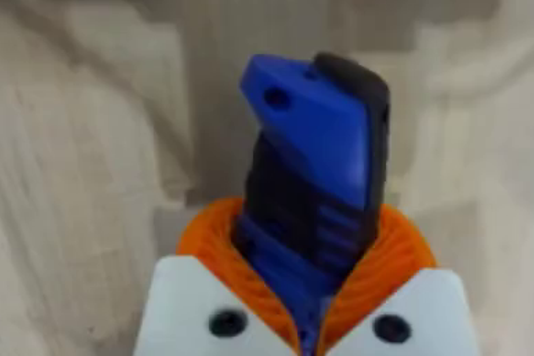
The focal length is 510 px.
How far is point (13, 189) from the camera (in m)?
0.20
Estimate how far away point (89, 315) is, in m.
0.23
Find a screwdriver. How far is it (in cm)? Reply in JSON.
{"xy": [314, 157], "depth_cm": 15.3}
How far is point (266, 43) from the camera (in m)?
0.19
